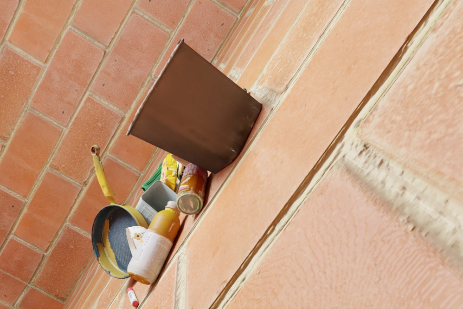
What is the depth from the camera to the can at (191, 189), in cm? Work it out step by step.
Edges: (195, 165), (187, 214)
True span parallel to the image plane ≈ 11.1 cm
Span in pixels = sqrt((195 - 187)^2 + (214 - 165)^2) = 50 px
Focal length ≈ 430 px
Distance from the camera = focal length * true span / span in pixels = 430 * 11.1 / 50 = 95.5 cm
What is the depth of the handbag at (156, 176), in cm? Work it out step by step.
Edges: (172, 157), (144, 191)
True span parallel to the image plane ≈ 14.1 cm
Span in pixels = sqrt((172 - 144)^2 + (191 - 157)^2) = 44 px
Distance from the camera = focal length * true span / span in pixels = 430 * 14.1 / 44 = 137.8 cm
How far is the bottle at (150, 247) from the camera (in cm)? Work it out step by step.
Edges: (176, 203), (137, 281)
True span parallel to the image plane ≈ 19.1 cm
Span in pixels = sqrt((176 - 137)^2 + (281 - 203)^2) = 87 px
Distance from the camera = focal length * true span / span in pixels = 430 * 19.1 / 87 = 94.4 cm
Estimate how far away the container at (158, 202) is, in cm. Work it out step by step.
Edges: (140, 213), (169, 187)
True span parallel to the image plane ≈ 10.5 cm
Span in pixels = sqrt((169 - 140)^2 + (213 - 187)^2) = 39 px
Distance from the camera = focal length * true span / span in pixels = 430 * 10.5 / 39 = 115.8 cm
